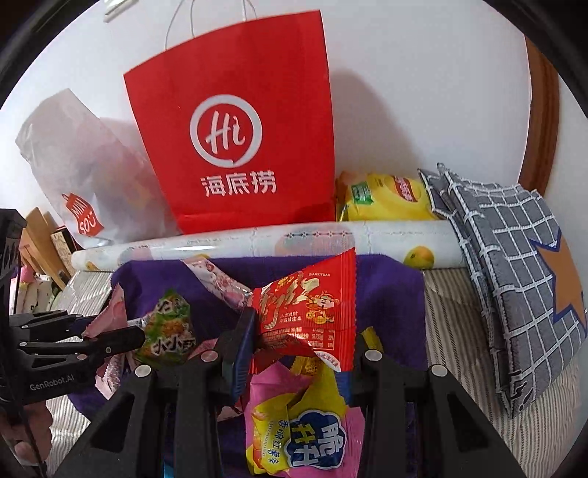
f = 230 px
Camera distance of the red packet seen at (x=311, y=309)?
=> 9 cm.
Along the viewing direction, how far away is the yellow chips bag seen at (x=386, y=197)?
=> 27 cm.
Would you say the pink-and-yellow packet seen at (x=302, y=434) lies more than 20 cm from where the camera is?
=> No.
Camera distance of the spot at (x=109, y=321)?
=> 12 cm.
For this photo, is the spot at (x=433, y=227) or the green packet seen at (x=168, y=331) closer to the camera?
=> The green packet seen at (x=168, y=331).
